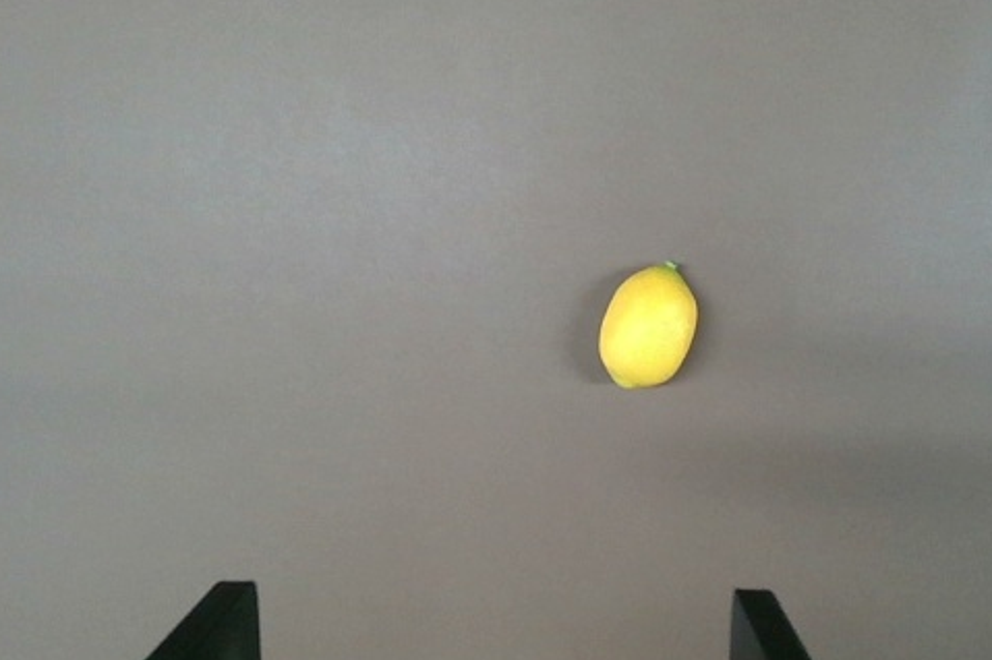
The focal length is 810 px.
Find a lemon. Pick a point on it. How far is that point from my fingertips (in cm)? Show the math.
Where the fingertips would meet: pixel (496, 628), depth ≈ 16.4 cm
Lemon: pixel (649, 327), depth ≈ 54.1 cm
Forward = object depth − fingertip depth = 54.1 − 16.4 = 37.7 cm
Right of the fingertips ≈ 7.9 cm
Down from the fingertips ≈ -6.1 cm
Total distance = √(forward² + right² + down²) = √(37.7² + 7.9² + (-6.1)²) = 39.0 cm
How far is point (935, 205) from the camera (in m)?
0.573
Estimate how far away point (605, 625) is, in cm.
61.7
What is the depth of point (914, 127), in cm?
56.9
